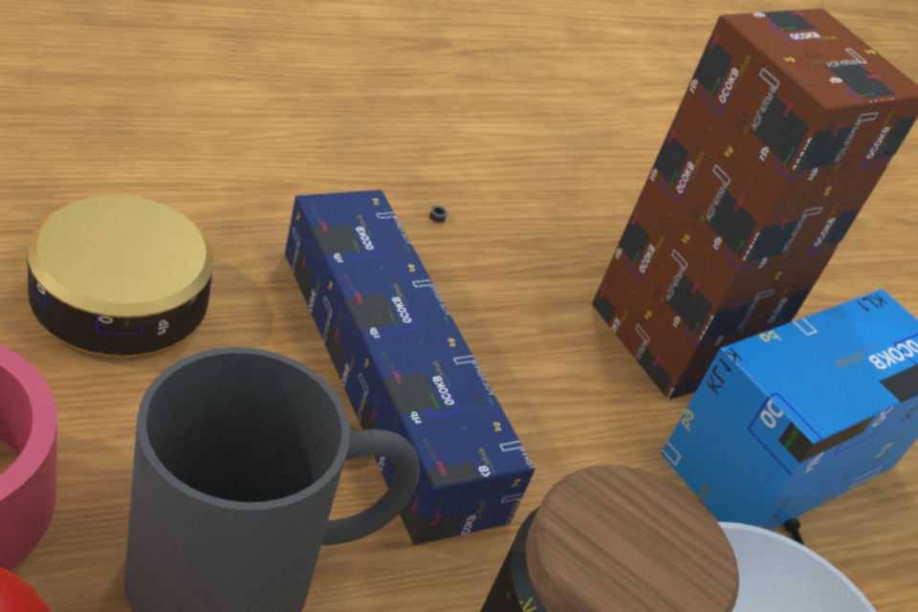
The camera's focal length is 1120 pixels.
The nut at (438, 214) is further than the can at (119, 275) by how much? Report lengths in millimetres.

141 millimetres.

The spot at (619, 329) is further than the mug at (245, 454) by how much? Report lengths in millimetres.

165 millimetres.

Please report the distance between the lens and the box at (752, 188). Report lengths in millimetres.

520 millimetres.

